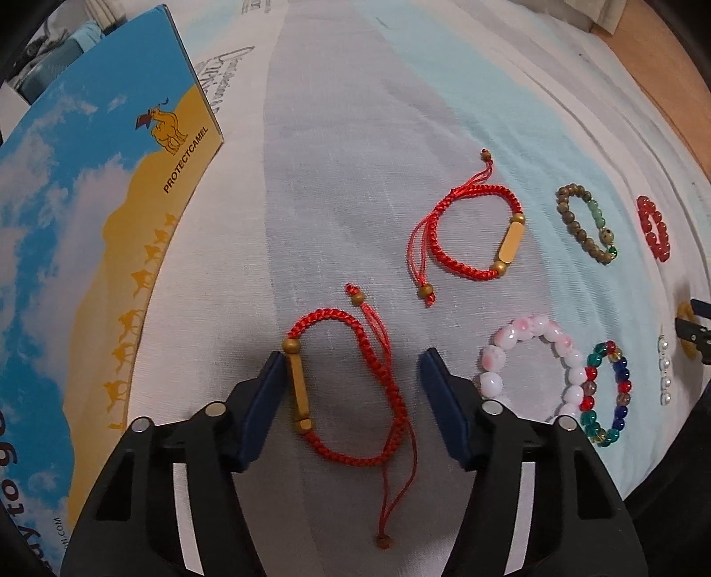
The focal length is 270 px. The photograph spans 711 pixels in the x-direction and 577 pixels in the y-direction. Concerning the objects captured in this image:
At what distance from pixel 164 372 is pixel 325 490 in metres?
0.10

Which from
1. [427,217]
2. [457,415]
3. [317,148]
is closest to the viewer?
[457,415]

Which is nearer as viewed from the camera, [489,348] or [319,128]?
[489,348]

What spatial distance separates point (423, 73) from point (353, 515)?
34.9 cm

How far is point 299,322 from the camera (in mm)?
119

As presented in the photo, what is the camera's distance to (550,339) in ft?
0.38

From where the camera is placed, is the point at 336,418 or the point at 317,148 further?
the point at 317,148

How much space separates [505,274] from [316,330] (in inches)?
4.02

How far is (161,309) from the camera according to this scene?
123 mm

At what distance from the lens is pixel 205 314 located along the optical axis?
0.402ft

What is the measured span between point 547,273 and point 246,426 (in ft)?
0.54

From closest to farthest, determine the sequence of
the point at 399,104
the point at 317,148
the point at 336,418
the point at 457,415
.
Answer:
the point at 457,415
the point at 336,418
the point at 317,148
the point at 399,104

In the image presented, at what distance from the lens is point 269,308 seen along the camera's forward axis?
0.405 feet

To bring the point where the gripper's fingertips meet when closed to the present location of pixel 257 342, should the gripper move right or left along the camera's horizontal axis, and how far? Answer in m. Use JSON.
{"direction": "left", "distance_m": 0.044}

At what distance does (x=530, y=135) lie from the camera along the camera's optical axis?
176 mm

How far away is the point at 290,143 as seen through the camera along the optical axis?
16.2 centimetres

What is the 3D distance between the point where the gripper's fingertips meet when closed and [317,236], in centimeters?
6.6

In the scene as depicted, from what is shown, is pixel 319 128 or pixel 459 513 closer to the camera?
pixel 459 513

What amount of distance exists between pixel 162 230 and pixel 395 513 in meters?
0.19

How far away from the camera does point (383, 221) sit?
13.9 centimetres

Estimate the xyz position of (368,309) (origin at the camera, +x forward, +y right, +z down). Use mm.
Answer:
(123, 7, 8)

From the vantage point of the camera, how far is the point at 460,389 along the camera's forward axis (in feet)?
0.28

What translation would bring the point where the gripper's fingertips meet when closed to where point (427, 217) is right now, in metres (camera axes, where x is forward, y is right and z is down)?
(0.009, 0.040, -0.074)

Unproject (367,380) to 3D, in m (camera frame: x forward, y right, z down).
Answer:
(0.113, 0.006, 0.038)

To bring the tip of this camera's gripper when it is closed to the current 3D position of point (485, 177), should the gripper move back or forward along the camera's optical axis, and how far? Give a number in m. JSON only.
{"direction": "forward", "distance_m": 0.022}

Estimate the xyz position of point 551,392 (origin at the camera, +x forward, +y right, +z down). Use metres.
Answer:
(0.107, 0.103, 0.053)

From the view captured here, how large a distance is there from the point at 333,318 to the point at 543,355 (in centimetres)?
11.1
